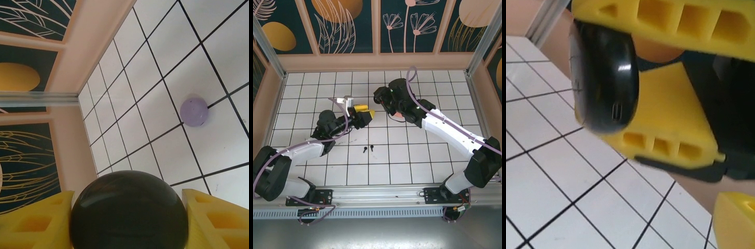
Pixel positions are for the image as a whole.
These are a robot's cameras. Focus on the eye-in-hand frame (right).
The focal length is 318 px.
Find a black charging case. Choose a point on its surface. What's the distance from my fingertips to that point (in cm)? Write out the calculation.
Where the fingertips would meet: pixel (605, 206), depth ≈ 9.4 cm
Black charging case: pixel (604, 79), depth ≈ 9.9 cm
Forward = object depth − fingertip depth = 9.9 − 9.4 = 0.5 cm
Right of the fingertips ≈ 0.0 cm
Down from the fingertips ≈ -3.8 cm
Straight-line distance = √(forward² + right² + down²) = √(0.5² + 0.0² + (-3.8)²) = 3.8 cm
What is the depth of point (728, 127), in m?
0.139
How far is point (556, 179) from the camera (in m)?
0.455
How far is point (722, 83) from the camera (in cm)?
16.2
